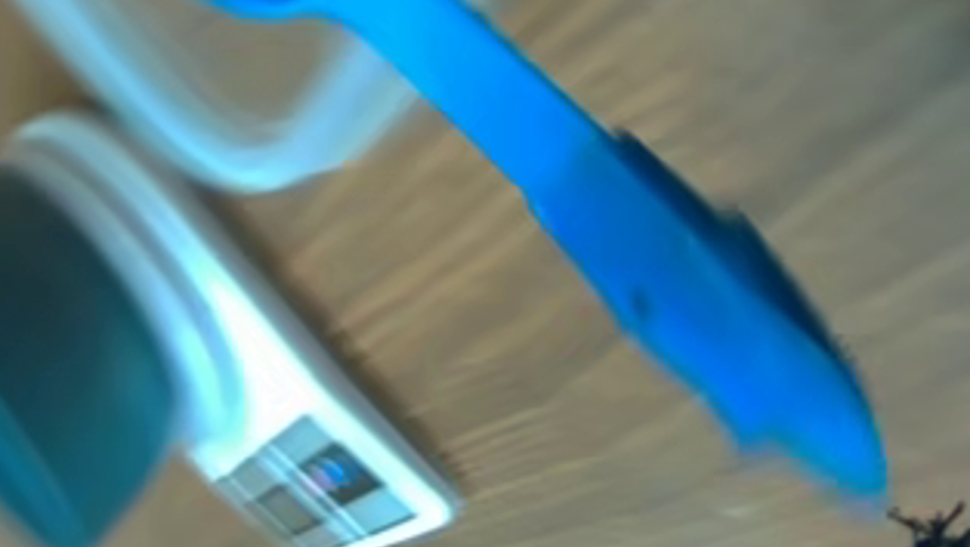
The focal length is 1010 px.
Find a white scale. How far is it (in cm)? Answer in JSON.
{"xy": [295, 449], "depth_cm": 38.9}
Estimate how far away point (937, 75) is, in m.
0.166
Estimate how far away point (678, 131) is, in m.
0.208
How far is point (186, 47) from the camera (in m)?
0.196
